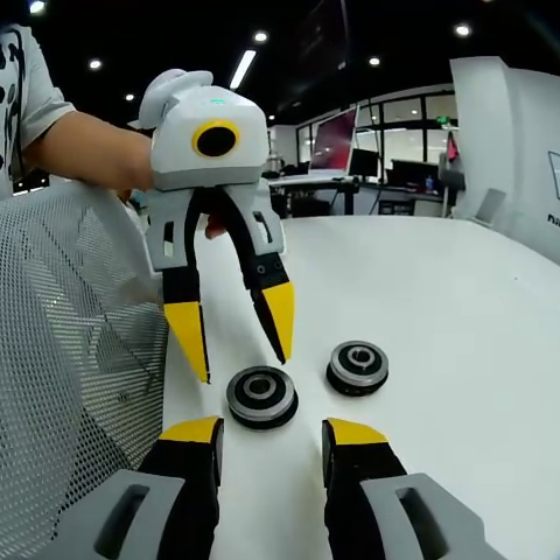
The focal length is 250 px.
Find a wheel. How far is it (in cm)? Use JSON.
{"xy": [261, 398], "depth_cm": 13.5}
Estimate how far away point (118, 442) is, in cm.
12.0
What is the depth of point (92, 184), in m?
0.212
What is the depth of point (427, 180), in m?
1.954
